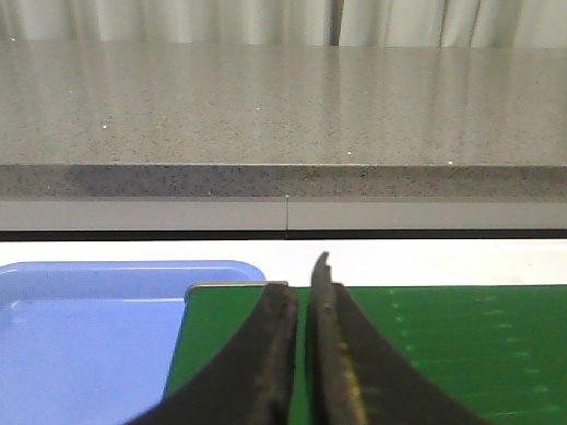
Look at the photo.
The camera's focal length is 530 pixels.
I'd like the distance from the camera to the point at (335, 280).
The range from the camera to the point at (335, 280) is 21.2 inches.
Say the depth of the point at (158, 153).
The point at (158, 153) has a depth from the camera of 23.3 inches.
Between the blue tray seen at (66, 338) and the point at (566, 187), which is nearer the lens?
Between the point at (566, 187) and the blue tray seen at (66, 338), the lens is nearest to the blue tray seen at (66, 338).
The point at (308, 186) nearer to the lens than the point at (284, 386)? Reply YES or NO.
NO
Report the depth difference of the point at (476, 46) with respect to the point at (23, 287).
The depth of the point at (476, 46) minus the depth of the point at (23, 287) comes out to 22.4 inches.
